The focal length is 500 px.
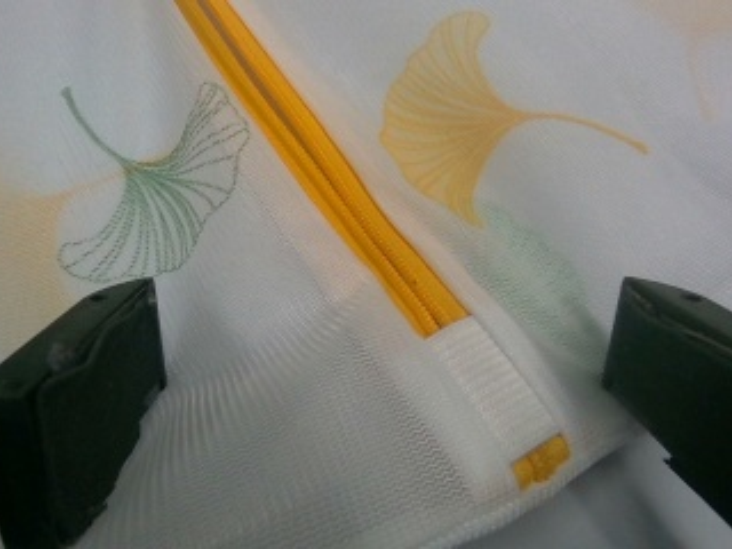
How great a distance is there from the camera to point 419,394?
79mm

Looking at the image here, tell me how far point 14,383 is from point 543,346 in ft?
0.256

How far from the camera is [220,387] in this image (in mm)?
83

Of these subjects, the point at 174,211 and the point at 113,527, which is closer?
the point at 113,527

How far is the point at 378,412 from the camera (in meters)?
0.078

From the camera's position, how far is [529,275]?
9.8 centimetres

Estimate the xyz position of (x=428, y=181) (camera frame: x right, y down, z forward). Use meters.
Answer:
(0.014, -0.022, 0.116)

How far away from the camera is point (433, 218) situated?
4.40 inches

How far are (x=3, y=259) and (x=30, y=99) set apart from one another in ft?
0.153

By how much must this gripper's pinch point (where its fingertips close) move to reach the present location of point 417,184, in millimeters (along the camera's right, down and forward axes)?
(9, -27, 3)

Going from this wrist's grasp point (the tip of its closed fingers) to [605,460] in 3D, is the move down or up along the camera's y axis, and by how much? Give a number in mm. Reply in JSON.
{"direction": "down", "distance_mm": 24}

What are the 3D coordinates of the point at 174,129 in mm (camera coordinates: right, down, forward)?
(-47, -36, 119)

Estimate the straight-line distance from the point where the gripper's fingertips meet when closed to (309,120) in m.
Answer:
0.048

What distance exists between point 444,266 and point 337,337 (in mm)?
31

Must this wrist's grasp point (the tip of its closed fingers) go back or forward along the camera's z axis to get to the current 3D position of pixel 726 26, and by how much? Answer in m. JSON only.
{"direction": "forward", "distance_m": 0.026}

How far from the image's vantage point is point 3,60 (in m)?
0.128

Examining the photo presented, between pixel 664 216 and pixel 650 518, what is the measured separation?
63 mm

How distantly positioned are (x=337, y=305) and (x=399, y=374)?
0.017 m

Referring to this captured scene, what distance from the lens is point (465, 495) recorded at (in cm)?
7.1

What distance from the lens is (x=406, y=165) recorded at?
11.8cm

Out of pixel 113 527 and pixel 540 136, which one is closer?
pixel 113 527

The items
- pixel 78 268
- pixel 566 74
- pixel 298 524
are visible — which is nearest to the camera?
pixel 298 524

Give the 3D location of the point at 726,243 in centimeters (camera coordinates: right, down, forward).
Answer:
(7.3, -0.6, 10.4)

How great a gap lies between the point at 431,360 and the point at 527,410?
0.018 meters

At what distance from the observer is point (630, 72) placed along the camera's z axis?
0.131 metres

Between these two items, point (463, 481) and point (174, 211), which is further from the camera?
point (174, 211)

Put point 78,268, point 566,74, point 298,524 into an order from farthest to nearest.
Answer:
point 566,74 → point 78,268 → point 298,524
